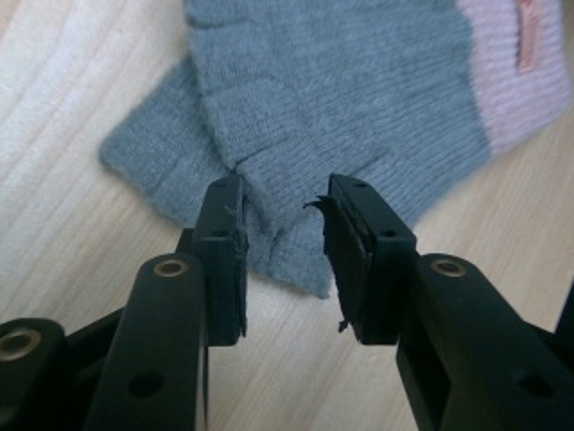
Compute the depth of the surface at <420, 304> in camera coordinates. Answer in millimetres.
Approx. 72 millimetres

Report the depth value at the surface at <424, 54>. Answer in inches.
Approx. 6.8 inches

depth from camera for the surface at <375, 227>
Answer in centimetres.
Approx. 8.1 centimetres

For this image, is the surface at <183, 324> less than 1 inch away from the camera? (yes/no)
No

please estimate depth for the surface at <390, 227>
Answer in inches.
Approx. 3.2 inches

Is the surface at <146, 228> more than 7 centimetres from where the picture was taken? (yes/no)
Yes

